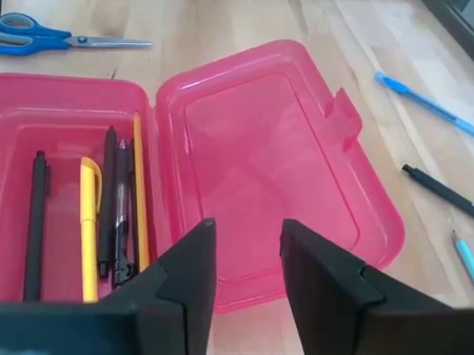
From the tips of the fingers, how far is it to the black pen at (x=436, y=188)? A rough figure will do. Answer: approx. 28 cm
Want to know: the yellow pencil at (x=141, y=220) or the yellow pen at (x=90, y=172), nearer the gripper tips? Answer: the yellow pencil
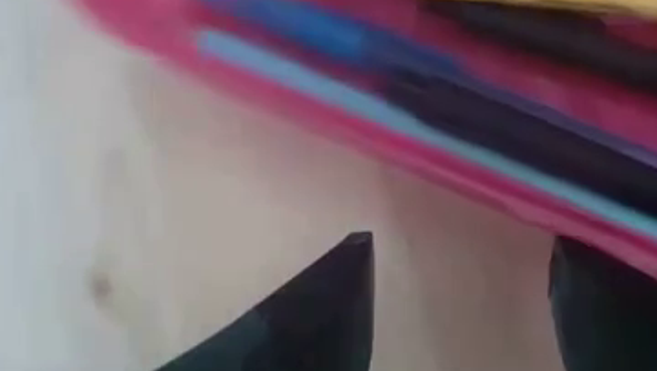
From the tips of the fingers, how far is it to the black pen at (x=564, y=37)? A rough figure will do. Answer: approx. 5 cm
